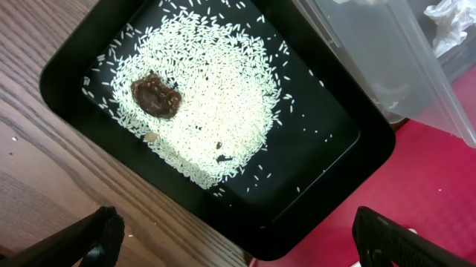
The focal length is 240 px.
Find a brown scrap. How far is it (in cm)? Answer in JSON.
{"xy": [155, 96], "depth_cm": 19.6}
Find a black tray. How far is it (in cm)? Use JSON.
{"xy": [349, 141], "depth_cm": 26.7}
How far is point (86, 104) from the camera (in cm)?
21.6
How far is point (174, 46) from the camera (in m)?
0.21
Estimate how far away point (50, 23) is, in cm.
20.0
